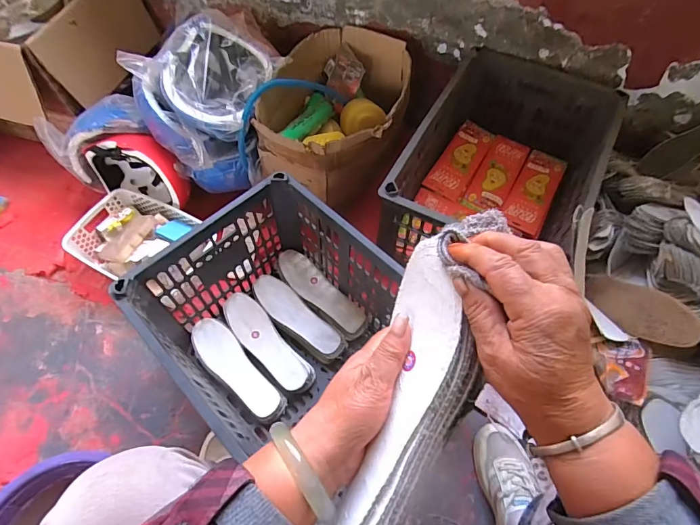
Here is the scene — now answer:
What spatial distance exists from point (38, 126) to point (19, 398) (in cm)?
56.9

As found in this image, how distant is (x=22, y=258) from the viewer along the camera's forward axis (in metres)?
0.965

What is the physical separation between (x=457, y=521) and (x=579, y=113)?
90.4 centimetres

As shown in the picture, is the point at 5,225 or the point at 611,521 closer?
the point at 611,521

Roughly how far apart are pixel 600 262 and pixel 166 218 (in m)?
0.936

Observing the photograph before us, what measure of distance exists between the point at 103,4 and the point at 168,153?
432mm

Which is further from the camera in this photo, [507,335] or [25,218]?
[25,218]

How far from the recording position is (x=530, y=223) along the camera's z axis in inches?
36.54

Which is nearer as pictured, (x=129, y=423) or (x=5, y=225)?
(x=129, y=423)

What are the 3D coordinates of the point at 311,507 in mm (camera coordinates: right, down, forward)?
(-26, 166, 277)

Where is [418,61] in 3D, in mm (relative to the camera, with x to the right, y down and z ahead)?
(167, -489, 995)

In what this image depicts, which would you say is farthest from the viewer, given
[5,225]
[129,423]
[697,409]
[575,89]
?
[5,225]

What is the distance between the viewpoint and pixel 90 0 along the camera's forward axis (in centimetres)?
93.9

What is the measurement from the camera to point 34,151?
3.660ft

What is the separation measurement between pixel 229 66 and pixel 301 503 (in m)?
0.930

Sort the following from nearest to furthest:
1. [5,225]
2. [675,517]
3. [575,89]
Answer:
[675,517] → [575,89] → [5,225]

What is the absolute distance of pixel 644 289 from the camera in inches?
26.61

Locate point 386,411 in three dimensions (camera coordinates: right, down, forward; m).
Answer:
(0.027, 0.109, 0.302)

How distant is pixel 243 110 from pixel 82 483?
2.282 ft

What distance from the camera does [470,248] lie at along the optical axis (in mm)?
274

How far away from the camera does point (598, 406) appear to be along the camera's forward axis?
9.54 inches

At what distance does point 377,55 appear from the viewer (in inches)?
38.76

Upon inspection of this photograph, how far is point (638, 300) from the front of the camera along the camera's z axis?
2.223 ft
